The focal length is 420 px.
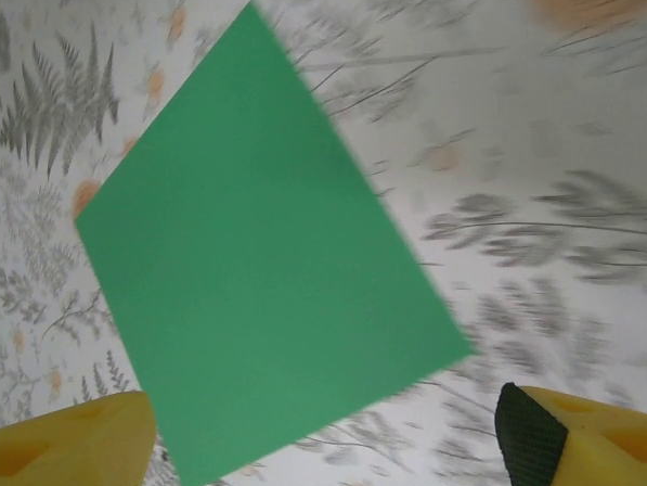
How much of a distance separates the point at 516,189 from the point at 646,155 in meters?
0.038

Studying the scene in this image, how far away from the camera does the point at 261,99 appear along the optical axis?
203 millimetres

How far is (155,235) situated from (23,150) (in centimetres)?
16.5

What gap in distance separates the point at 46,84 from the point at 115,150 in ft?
0.318

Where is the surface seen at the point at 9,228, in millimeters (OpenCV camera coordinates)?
(-251, -12, 334)

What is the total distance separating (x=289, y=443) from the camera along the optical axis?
0.201m

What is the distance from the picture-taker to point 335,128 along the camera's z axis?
184 mm

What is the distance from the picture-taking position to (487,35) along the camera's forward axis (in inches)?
5.97

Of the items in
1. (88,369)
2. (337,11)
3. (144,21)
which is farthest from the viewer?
(88,369)

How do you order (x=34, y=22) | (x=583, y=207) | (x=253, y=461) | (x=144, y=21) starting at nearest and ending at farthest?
(x=583, y=207) → (x=253, y=461) → (x=144, y=21) → (x=34, y=22)

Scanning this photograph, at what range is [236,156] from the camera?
21.2cm

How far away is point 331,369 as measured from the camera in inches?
7.41

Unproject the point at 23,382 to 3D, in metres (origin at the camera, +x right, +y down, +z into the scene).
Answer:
(-0.238, 0.110, 0.330)

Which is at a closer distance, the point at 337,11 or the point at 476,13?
the point at 476,13

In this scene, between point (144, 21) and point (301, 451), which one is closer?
point (301, 451)

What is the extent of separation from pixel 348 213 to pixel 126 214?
15.2 cm

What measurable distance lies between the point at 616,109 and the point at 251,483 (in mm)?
225

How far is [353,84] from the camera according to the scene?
0.179 m

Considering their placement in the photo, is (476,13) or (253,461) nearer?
(476,13)

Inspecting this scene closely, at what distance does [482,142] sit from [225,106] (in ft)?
0.419

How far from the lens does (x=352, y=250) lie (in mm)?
181

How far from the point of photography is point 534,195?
0.146 metres

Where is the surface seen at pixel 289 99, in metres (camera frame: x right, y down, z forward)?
(-0.015, -0.066, 0.195)
